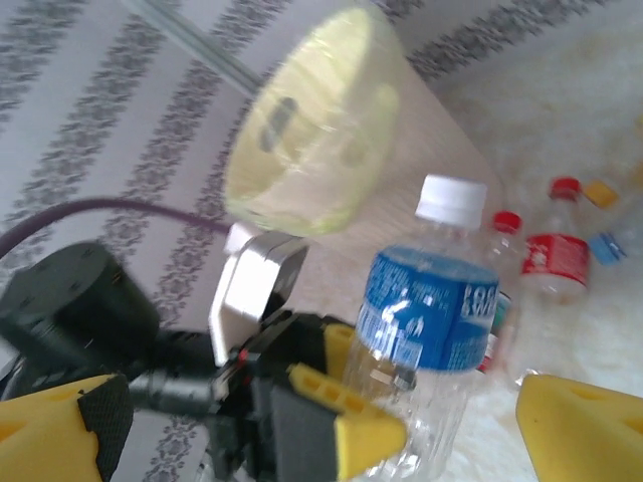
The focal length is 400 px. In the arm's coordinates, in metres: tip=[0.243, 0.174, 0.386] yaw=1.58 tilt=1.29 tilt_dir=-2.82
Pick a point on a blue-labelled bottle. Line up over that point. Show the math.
Blue-labelled bottle: pixel (427, 311)
Where the gripper would land: right of the image
Error right in the image ≈ -0.012 m
Error up in the image ≈ 0.057 m
Image right, in the arm's axes = (cos(yaw), sin(yaw)) = (cos(1.58), sin(1.58)) = (-0.009, 1.000)
Image up, in the arm's axes = (-sin(yaw), cos(yaw)) = (-1.000, -0.009)
Move = error right × image right + error up × image up = -0.012 × (-0.009, 1.000) + 0.057 × (-1.000, -0.009) = (-0.057, -0.013) m
Target = tip + move = (0.243, 0.174) + (-0.057, -0.013) = (0.186, 0.161) m
Length of the move = √((-0.057)² + (-0.013)²) = 0.058 m
Lined up before moving (within 0.02 m)? 0.058 ≥ 0.02, so no
